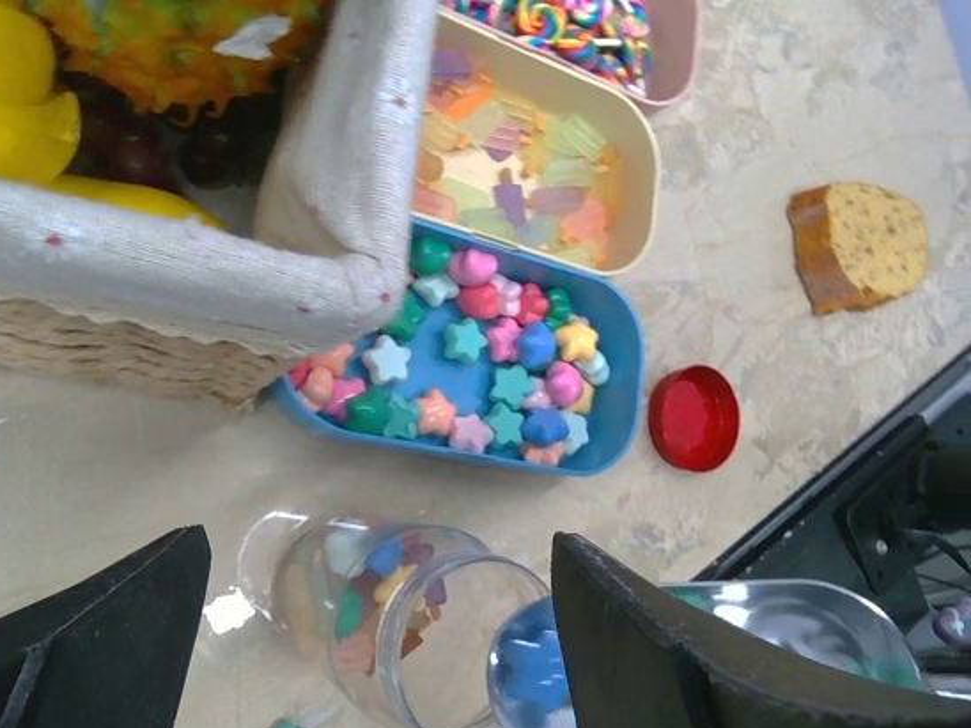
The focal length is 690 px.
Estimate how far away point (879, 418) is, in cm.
50.4
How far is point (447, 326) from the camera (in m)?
0.341
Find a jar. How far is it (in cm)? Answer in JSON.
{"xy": [397, 606], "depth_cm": 21.1}
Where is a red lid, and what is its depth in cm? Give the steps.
Location: (693, 406)
Endpoints: (694, 365), (694, 470)
Apparent size = 470 − 365 = 105 px
Real size ≈ 6.4 cm
Depth = focal length × real size ÷ apparent size = 690 × 6.4 ÷ 105 = 42.1 cm
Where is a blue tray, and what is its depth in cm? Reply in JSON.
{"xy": [594, 300], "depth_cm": 36.1}
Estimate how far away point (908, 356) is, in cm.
52.2
